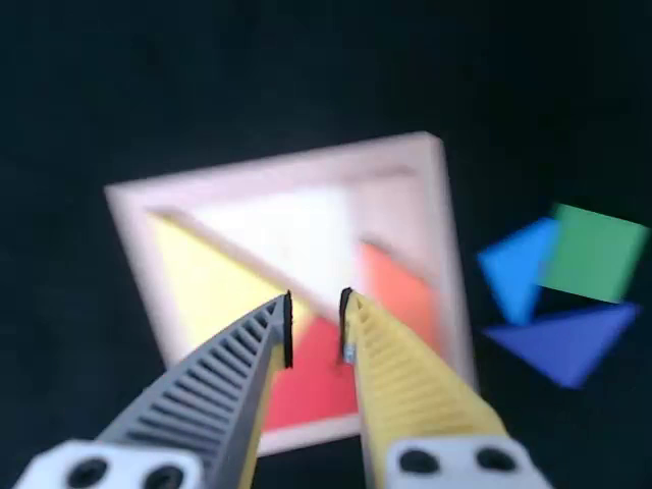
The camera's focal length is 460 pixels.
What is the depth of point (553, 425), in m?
0.216
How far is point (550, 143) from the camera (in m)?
0.183
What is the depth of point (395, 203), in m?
0.183
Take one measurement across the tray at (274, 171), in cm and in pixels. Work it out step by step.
True size ≈ 12.5 cm
Edges: (272, 158), (321, 442)
Size in the image = √((321 − 272)² + (442 − 158)²) = 288 px
